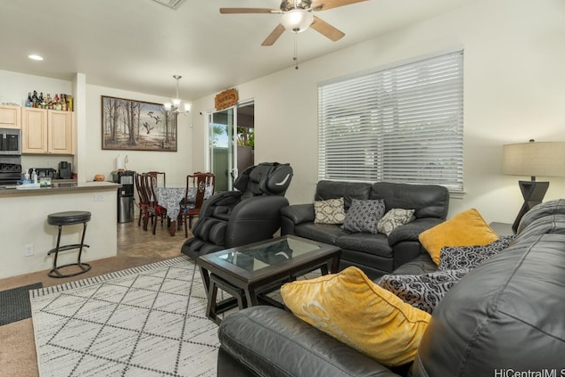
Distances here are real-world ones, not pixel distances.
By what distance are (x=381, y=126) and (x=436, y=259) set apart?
6.91ft

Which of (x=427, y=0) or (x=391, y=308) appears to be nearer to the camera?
(x=391, y=308)

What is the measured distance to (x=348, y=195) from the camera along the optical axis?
11.8ft

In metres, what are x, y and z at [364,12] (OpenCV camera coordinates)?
(0.86, -1.86, 3.03)

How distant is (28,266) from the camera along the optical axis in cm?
315

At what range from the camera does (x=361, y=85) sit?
12.6 feet

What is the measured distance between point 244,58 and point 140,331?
380 centimetres

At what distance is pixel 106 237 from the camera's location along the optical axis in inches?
145

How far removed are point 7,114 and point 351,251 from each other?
228 inches

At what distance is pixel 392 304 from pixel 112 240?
3927 mm

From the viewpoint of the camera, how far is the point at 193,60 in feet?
14.5

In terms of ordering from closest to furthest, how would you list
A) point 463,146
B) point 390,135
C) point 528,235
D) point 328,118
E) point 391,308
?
1. point 391,308
2. point 528,235
3. point 463,146
4. point 390,135
5. point 328,118

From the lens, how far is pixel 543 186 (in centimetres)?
233

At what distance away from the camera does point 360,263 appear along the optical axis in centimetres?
278

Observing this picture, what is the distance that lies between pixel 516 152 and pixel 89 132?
690 cm

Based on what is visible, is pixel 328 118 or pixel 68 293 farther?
pixel 328 118

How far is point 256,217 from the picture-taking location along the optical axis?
3.39 meters

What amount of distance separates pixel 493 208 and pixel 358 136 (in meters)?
1.74

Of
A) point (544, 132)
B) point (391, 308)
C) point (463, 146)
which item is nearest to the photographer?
point (391, 308)

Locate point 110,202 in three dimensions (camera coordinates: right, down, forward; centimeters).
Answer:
(-223, 18, 369)

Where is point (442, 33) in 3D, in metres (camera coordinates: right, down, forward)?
(1.73, -1.68, 3.10)

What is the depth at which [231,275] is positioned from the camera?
1819mm

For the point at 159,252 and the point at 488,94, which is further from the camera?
the point at 159,252
